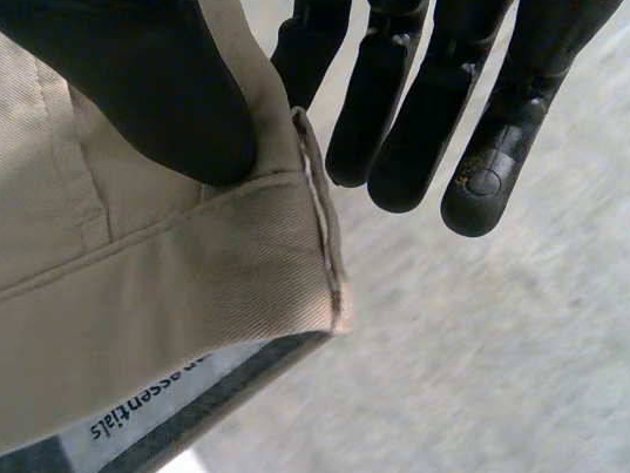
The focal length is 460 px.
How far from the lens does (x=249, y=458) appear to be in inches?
28.25

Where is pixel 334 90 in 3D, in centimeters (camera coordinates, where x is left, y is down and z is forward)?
(-3.4, -24.6, 77.4)

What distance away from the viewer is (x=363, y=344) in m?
0.705

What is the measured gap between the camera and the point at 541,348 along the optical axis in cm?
65.1

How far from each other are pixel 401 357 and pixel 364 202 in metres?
0.245

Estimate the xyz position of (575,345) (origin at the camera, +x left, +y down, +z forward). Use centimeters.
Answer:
(-36.8, 15.4, 64.2)

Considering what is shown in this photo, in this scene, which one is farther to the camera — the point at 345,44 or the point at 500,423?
the point at 345,44

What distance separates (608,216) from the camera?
657 millimetres

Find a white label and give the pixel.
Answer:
(148, 409)

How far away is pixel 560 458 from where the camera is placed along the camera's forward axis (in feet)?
2.056

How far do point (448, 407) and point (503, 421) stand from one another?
3.04 inches

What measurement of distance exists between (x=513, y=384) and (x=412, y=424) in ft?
0.509

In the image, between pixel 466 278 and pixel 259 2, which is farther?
pixel 259 2

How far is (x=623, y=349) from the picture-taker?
62.8 centimetres

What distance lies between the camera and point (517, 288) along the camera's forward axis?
0.669 m

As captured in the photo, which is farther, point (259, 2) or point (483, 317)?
point (259, 2)

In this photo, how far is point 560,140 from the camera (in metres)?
0.686

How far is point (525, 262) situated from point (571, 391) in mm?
188
